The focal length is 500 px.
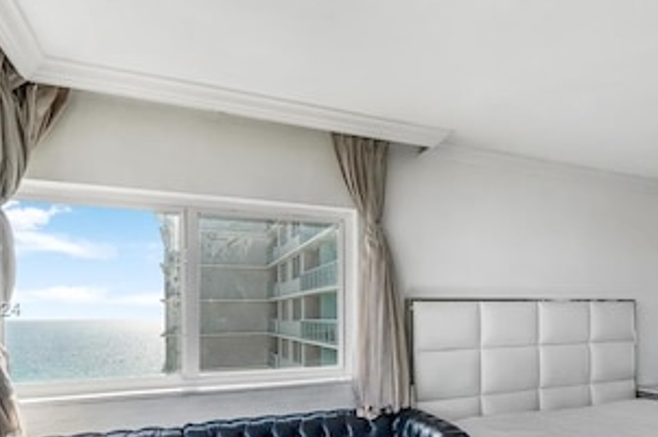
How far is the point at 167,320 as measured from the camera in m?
3.18

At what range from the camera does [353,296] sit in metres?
3.36

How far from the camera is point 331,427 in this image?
9.44 ft

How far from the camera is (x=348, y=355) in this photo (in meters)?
3.30

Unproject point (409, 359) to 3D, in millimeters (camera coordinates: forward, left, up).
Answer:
(3216, -568, -965)

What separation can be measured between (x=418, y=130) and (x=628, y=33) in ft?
4.58

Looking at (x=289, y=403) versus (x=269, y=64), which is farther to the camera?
(x=289, y=403)

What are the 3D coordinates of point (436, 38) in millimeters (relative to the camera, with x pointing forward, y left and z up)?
(2228, -491, 739)

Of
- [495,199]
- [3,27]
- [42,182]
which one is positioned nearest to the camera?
[3,27]

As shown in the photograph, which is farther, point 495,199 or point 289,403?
point 495,199

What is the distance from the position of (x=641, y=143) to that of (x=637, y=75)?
113cm

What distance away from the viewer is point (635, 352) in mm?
3719

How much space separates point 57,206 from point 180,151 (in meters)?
0.70

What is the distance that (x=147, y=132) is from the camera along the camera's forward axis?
321 cm

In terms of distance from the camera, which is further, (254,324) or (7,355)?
(254,324)

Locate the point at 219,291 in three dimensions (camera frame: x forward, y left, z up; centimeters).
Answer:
(326, 62, -49)

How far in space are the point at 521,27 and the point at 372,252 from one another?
63.2 inches

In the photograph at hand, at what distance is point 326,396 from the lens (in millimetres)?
3168

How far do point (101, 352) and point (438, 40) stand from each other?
244cm

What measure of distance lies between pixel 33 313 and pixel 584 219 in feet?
12.6

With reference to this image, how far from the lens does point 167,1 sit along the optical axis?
222cm

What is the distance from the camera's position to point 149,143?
3.20 meters

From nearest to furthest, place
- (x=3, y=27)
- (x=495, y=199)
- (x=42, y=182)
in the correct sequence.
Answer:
1. (x=3, y=27)
2. (x=42, y=182)
3. (x=495, y=199)
